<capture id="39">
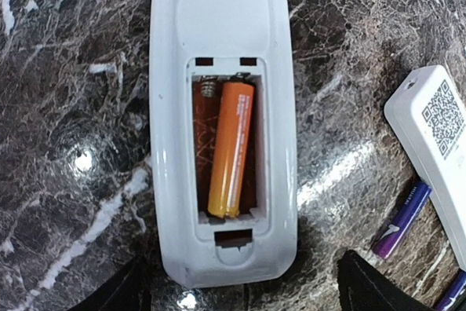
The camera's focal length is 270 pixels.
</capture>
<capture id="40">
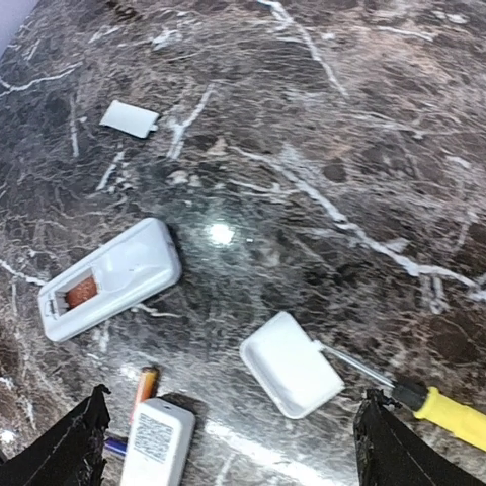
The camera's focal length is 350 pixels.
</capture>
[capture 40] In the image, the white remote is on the left.
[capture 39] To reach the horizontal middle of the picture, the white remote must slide left.
